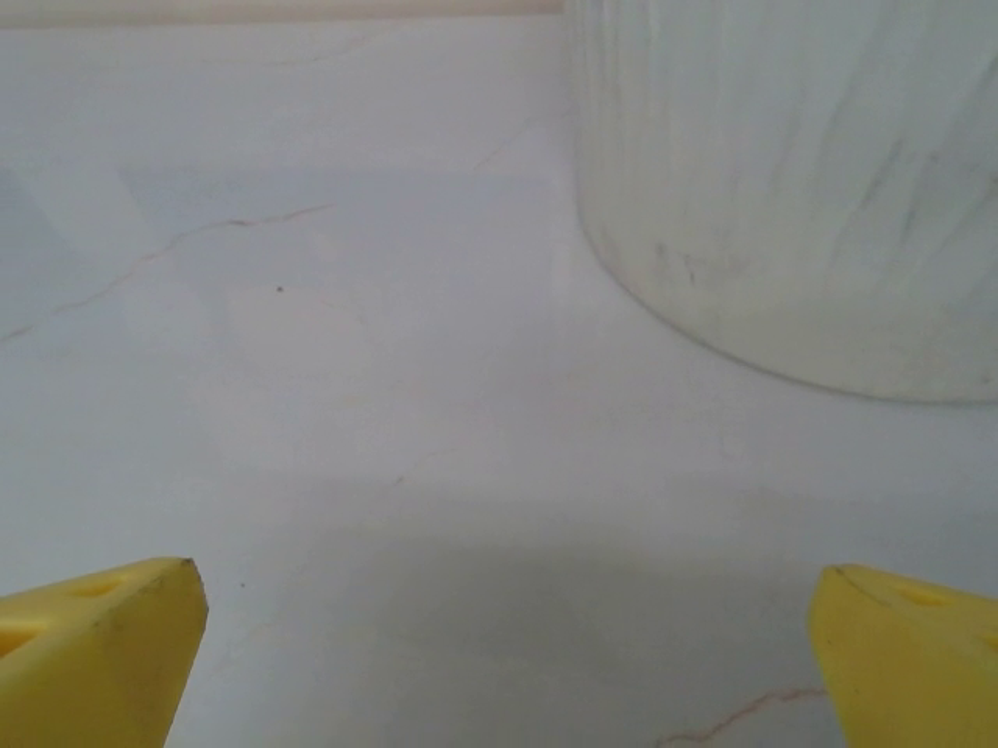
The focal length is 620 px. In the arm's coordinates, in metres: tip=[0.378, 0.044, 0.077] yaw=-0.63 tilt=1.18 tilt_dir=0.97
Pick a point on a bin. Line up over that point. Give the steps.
Bin: pixel (796, 172)
Going straight down, the gripper lands at: (524, 696)
Offset right in the image ~ 0.069 m
Offset up in the image ~ 0.092 m
Image right, in the arm's axes = (cos(yaw), sin(yaw)) = (cos(-0.63), sin(-0.63)) = (0.808, -0.589)
Image up, in the arm's axes = (-sin(yaw), cos(yaw)) = (0.589, 0.808)
Move = offset right * image right + offset up * image up = 0.069 * (0.808, -0.589) + 0.092 * (0.589, 0.808) = (0.110, 0.034) m
Goal = tip + move = (0.378, 0.044) + (0.110, 0.034) = (0.488, 0.078) m
Length of the move = sqrt(0.110**2 + 0.034**2) = 0.115 m
Already lined up (within 0.02 m)? 0.115 >= 0.02, so no
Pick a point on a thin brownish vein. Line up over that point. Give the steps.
Thin brownish vein: pixel (172, 248)
Going straight down, the gripper lands at: (524, 696)
Offset right in the image ~ -0.150 m
Offset up in the image ~ 0.179 m
Image right, in the arm's axes = (cos(yaw), sin(yaw)) = (cos(-0.63), sin(-0.63)) = (0.808, -0.589)
Image up, in the arm's axes = (-sin(yaw), cos(yaw)) = (0.589, 0.808)
Move = offset right * image right + offset up * image up = -0.150 * (0.808, -0.589) + 0.179 * (0.589, 0.808) = (-0.016, 0.233) m
Goal = tip + move = (0.378, 0.044) + (-0.016, 0.233) = (0.362, 0.277) m
Length of the move = sqrt((-0.016)**2 + 0.233**2) = 0.234 m
Already lined up (within 0.02 m)? 0.234 >= 0.02, so no
